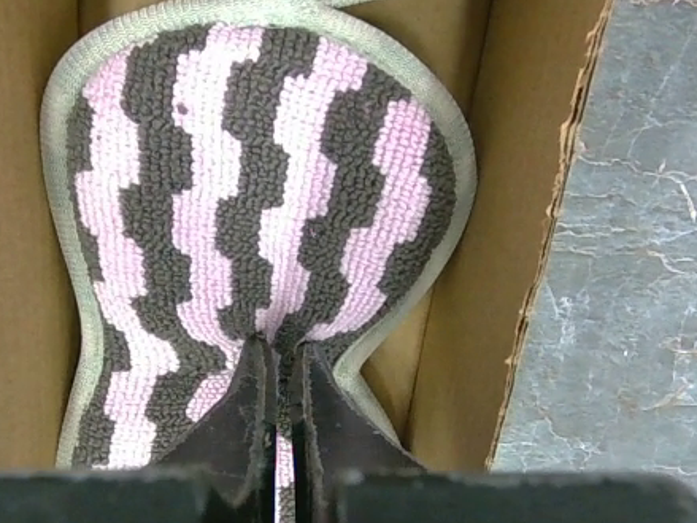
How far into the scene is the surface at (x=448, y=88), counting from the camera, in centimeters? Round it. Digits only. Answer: 14
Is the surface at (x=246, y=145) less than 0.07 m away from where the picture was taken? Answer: no
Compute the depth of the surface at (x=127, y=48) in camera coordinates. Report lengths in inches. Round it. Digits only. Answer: 4
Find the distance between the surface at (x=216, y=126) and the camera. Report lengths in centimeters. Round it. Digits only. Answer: 11
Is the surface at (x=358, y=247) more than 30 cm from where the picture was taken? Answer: no
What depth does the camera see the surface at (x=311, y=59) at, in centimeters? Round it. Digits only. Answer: 11
